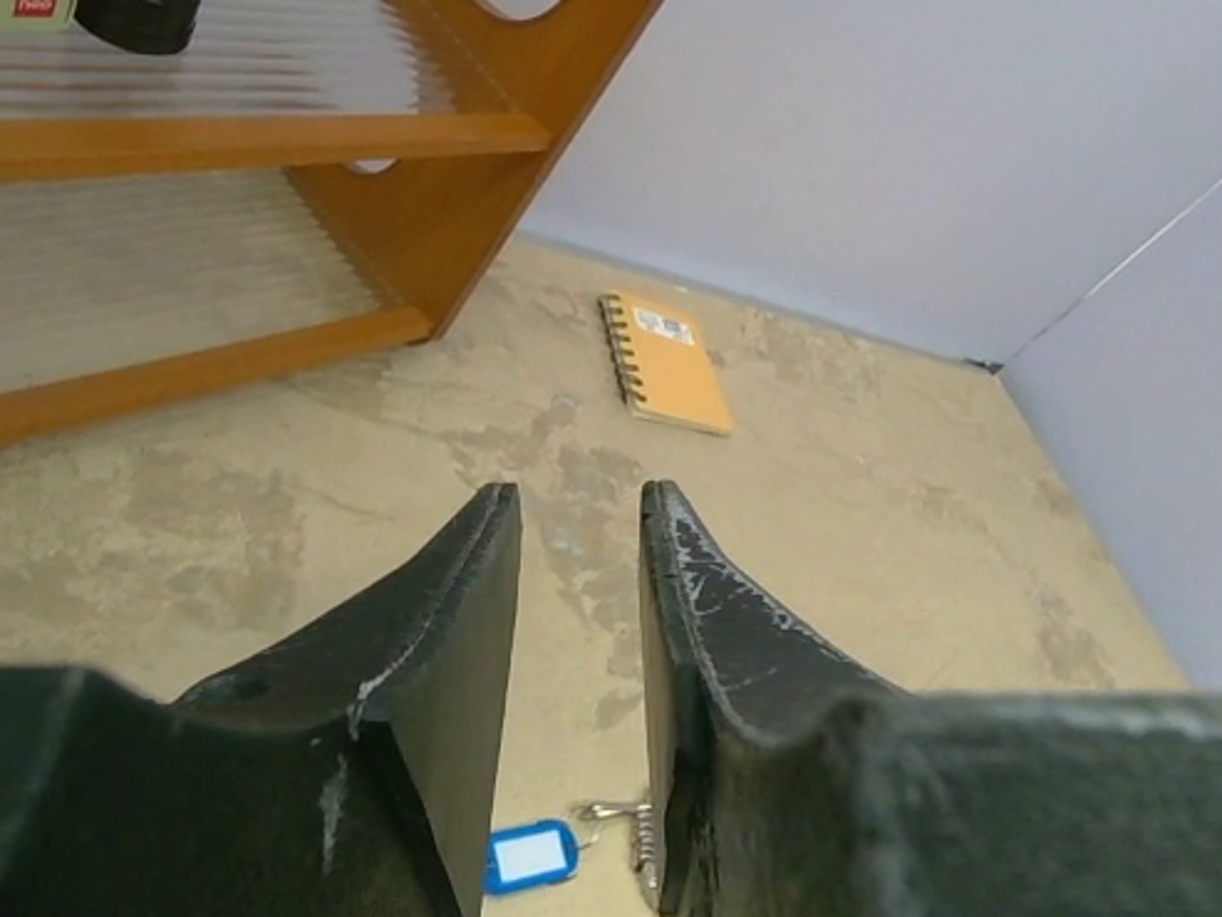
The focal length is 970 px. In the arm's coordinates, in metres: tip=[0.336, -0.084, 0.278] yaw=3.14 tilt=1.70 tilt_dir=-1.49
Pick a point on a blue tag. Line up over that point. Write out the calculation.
Blue tag: at (529, 858)
Going straight down, the gripper lands: below the picture
Offset right in the picture ≈ 0.122 m
Offset up in the picture ≈ 0.067 m
Picture right, in the arm's axes = (cos(yaw), sin(yaw)) = (cos(3.14), sin(3.14)) = (-1.000, 0.002)
Picture up, in the arm's axes = (-sin(yaw), cos(yaw)) = (-0.002, -1.000)
Move = offset right × picture right + offset up × picture up = 0.122 × (-1.000, 0.002) + 0.067 × (-0.002, -1.000) = (-0.122, -0.067) m
New position = tip + move = (0.336, -0.084) + (-0.122, -0.067) = (0.214, -0.151) m
Distance to move = √((-0.122)² + (-0.067)²) = 0.139 m
Lined up before moving (within 0.02 m)? 0.139 ≥ 0.02, so no
